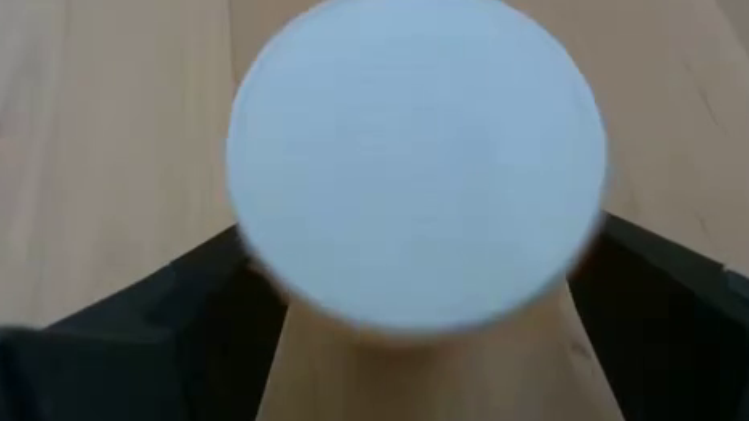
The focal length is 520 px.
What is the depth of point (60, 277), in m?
0.124
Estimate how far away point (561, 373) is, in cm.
11.3
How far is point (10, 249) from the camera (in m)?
0.127
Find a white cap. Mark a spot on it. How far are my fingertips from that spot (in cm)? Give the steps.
Where the fingertips would meet: pixel (436, 233), depth: about 10.9 cm
White cap: pixel (420, 143), depth: about 6.6 cm
Ahead = object depth - fingertip depth = 6.6 - 10.9 = -4.3 cm
Right of the fingertips: about -0.6 cm
Down from the fingertips: about -1.9 cm
Distance = sqrt(ahead^2 + right^2 + down^2) = sqrt((-4.3)^2 + (-0.6)^2 + (-1.9)^2) = 4.7 cm
